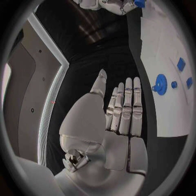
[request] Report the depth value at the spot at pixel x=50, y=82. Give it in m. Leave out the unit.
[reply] 1.156
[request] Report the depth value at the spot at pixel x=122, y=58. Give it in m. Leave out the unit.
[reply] 0.845
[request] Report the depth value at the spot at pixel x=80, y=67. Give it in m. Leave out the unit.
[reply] 1.256
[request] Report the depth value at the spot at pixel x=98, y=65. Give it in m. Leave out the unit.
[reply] 1.019
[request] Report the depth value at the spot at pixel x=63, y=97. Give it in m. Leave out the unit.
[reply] 1.166
